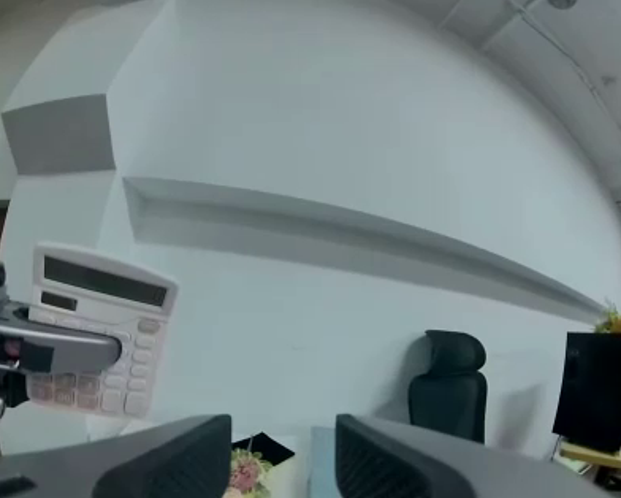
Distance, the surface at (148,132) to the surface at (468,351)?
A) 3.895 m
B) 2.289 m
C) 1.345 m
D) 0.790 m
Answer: C)
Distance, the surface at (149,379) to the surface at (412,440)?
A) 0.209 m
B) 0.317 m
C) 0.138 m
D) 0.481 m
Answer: A)
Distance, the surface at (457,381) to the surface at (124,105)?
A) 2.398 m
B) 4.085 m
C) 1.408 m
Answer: C)
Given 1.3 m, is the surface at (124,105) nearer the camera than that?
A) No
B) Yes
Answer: B)
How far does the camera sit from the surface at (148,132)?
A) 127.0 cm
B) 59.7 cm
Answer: B)
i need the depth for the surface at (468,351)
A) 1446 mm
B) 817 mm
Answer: B)
